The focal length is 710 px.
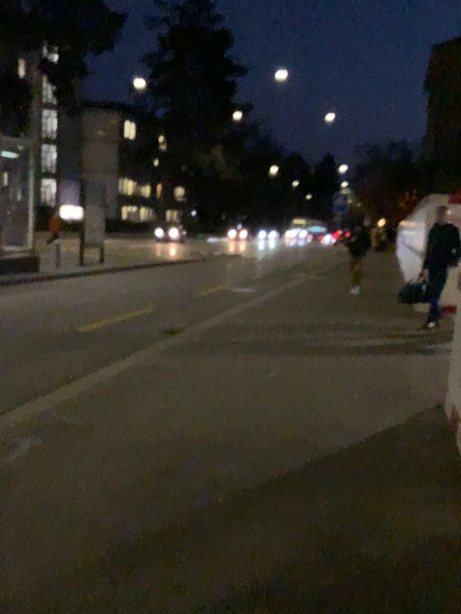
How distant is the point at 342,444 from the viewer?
4.62 m

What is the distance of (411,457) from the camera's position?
4.42m

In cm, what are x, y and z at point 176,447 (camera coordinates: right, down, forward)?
(-34, 87, 439)

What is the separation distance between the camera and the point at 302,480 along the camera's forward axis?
3.90 metres

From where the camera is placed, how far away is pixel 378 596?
270 cm

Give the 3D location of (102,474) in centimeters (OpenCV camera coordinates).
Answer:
(-69, 91, 386)

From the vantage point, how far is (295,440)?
4.65m

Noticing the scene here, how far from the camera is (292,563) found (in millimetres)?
2927

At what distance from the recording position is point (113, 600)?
2.56 m

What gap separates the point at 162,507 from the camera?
136 inches

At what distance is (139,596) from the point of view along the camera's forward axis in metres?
2.59
